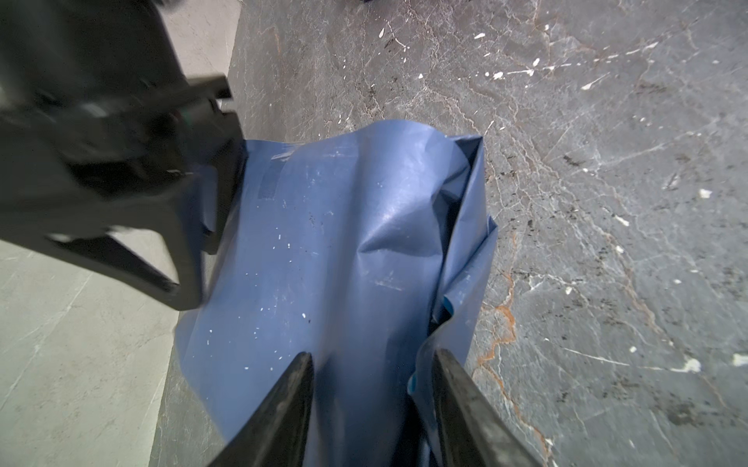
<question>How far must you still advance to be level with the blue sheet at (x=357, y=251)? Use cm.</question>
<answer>About 1.1 centimeters.</answer>
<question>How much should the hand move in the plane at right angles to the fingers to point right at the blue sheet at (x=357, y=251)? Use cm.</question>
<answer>Left: 0.6 centimeters / up: 4.1 centimeters.</answer>
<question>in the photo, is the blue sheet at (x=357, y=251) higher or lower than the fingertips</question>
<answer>Higher.</answer>
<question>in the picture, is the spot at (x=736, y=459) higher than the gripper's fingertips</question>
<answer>No.</answer>
